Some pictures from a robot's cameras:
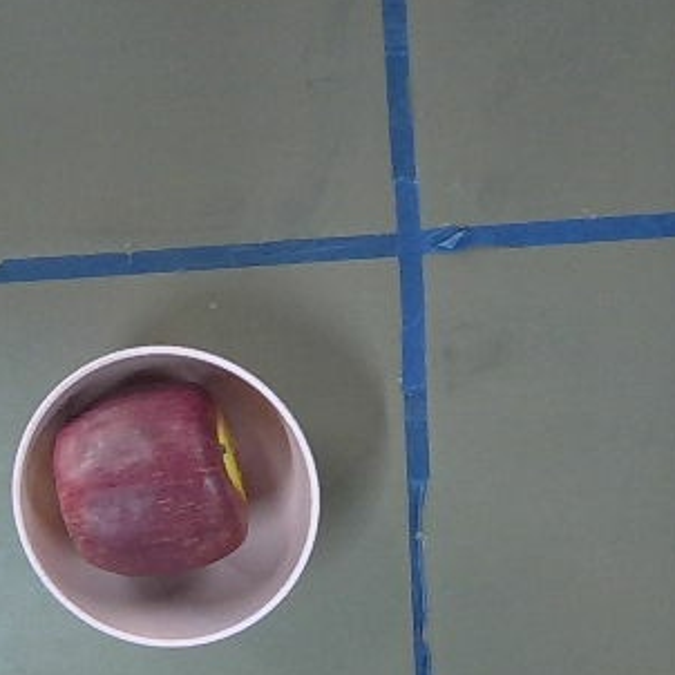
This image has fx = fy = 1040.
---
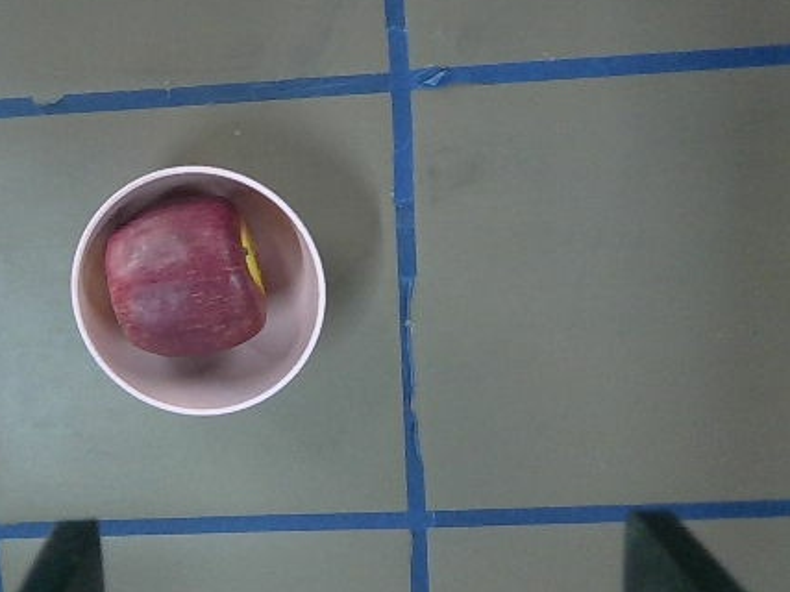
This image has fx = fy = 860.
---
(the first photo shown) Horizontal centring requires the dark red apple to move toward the right.
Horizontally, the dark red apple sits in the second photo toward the left.
